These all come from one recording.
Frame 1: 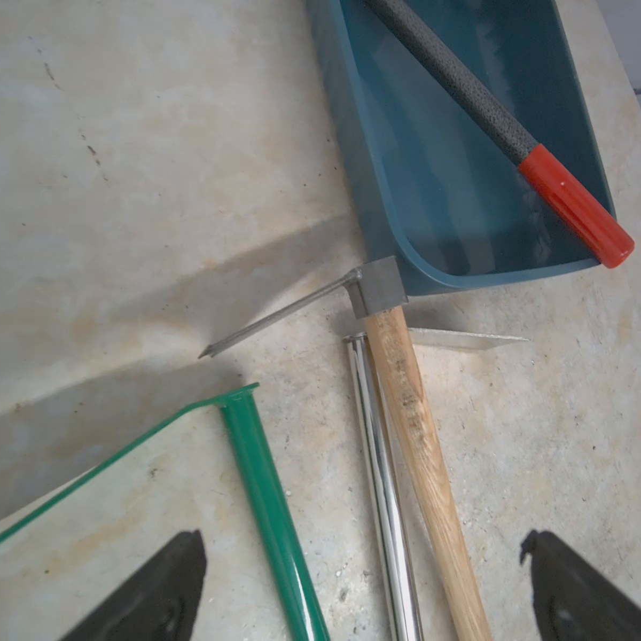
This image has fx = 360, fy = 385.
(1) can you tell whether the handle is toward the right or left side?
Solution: right
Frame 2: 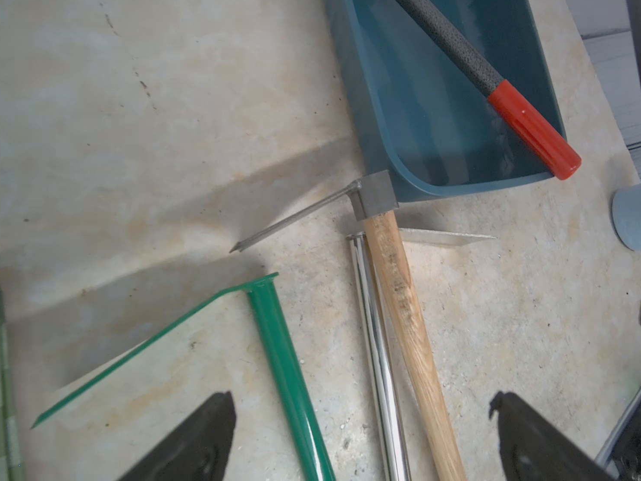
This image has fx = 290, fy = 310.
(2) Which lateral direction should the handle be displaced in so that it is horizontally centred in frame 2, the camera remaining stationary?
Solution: left
